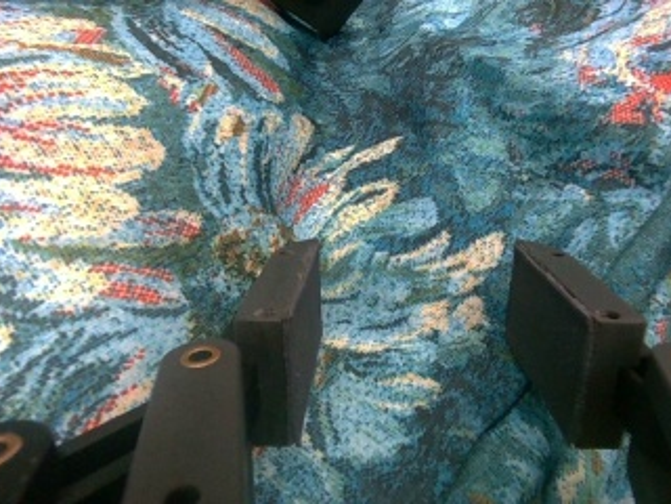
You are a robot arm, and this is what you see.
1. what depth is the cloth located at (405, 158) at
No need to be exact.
0.13 meters.
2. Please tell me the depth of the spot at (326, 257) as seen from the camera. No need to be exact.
0.12 meters.
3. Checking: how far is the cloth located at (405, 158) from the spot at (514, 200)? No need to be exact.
0.03 meters.
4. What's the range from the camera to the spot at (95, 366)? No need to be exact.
0.09 meters.
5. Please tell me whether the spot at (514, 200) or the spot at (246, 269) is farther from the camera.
The spot at (514, 200).
